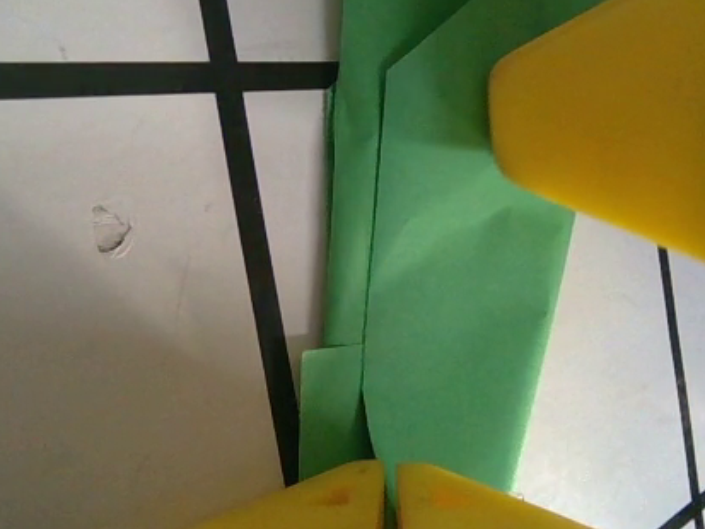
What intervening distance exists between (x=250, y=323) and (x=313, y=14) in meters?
0.045

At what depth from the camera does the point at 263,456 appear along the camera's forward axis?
0.090 meters

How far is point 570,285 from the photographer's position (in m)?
0.129

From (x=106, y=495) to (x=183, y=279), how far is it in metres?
0.026

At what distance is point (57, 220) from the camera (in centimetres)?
7.6

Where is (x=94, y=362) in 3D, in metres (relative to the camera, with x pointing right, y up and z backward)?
(-0.029, -0.011, -0.078)

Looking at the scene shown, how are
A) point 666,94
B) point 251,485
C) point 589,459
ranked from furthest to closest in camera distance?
point 589,459 → point 251,485 → point 666,94

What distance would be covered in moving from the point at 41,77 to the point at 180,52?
1.7cm

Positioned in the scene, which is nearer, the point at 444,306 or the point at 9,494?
the point at 9,494

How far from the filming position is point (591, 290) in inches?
5.24

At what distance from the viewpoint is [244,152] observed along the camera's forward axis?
0.293 ft

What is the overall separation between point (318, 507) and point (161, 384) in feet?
0.077

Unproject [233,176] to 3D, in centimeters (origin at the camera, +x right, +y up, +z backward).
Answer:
(-1.5, 1.1, -8.8)

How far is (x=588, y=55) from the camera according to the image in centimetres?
7.4

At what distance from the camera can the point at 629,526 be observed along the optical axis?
0.452ft

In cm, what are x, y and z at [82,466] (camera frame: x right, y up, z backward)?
(-3.0, -2.3, -7.7)

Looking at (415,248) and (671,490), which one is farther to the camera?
(671,490)

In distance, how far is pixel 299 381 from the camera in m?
0.093

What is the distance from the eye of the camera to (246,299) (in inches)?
3.49

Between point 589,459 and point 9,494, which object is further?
point 589,459

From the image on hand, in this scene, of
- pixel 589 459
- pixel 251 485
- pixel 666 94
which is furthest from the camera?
pixel 589 459

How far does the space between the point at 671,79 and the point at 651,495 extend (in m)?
0.108
